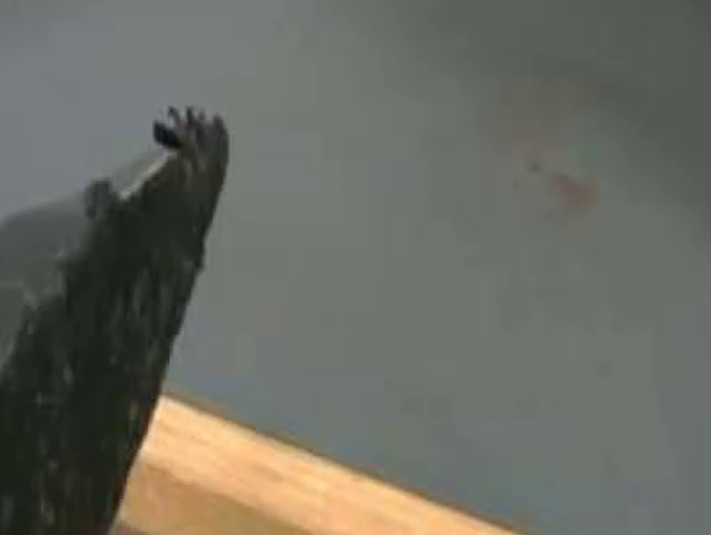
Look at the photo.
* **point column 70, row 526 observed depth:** 9.5 centimeters
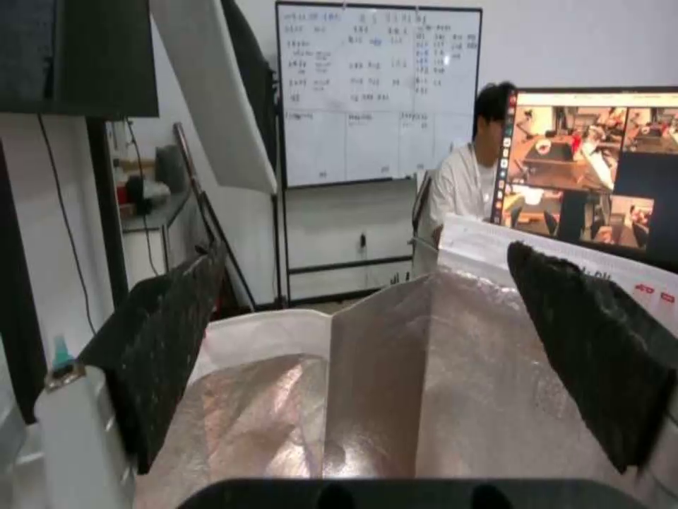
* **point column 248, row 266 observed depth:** 292.5 centimeters
